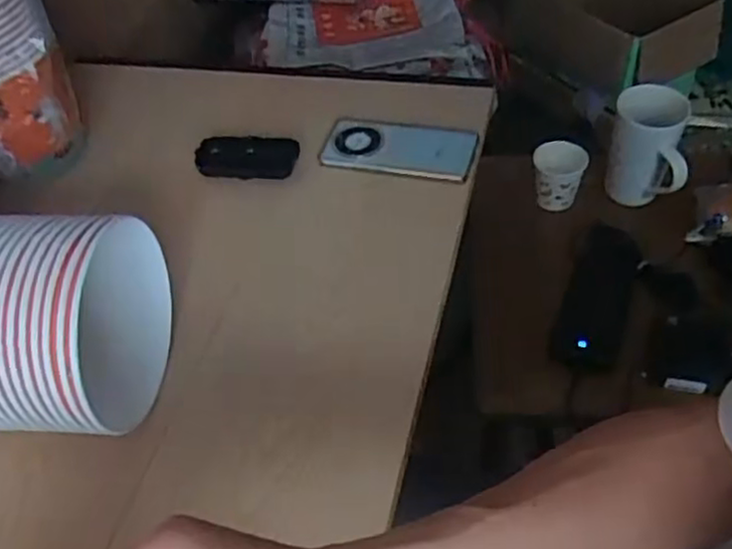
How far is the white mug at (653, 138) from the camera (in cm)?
91.2
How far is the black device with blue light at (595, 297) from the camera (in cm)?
84.8
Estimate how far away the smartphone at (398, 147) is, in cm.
76.8
